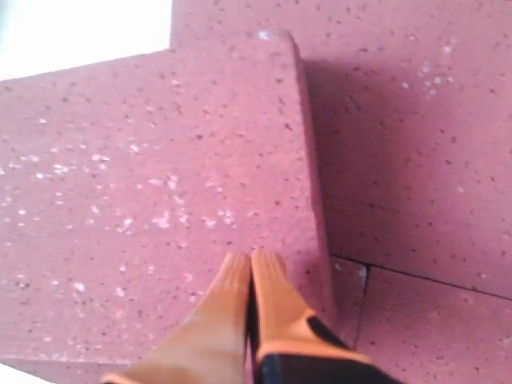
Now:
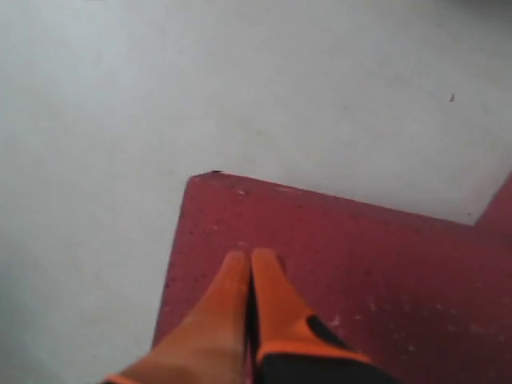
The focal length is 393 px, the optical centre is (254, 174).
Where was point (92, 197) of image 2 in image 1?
out of view
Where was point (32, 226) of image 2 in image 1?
out of view
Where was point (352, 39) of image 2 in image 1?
out of view
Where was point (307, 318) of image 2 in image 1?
on the gripper
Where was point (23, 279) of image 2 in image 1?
out of view
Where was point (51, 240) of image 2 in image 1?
out of view
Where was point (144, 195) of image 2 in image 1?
out of view
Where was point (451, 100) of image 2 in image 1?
out of view
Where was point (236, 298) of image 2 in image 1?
on the gripper
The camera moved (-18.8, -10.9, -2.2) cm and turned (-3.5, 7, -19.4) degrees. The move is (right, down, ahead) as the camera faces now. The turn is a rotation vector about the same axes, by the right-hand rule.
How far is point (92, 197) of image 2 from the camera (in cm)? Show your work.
Same point in image 1: out of view, so can't triangulate
Depth by eye: about 30.5 cm
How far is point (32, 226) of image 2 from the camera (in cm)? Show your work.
Same point in image 1: out of view, so can't triangulate
Depth by eye: about 31.7 cm
